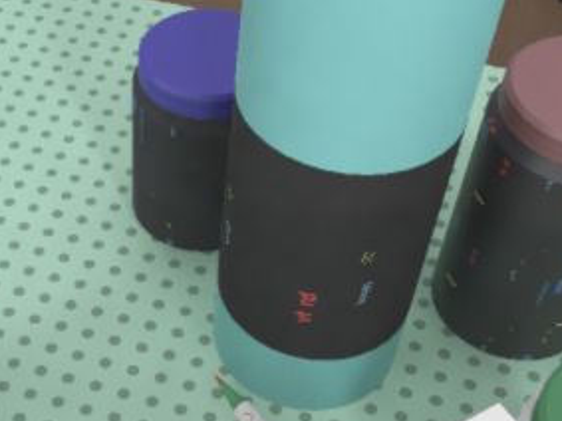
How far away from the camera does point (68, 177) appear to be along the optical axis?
60.7cm

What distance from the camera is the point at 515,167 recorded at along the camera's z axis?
472 millimetres

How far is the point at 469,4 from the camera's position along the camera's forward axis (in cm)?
36.5

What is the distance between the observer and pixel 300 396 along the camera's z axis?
51.4cm

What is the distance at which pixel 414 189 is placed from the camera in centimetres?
42.5
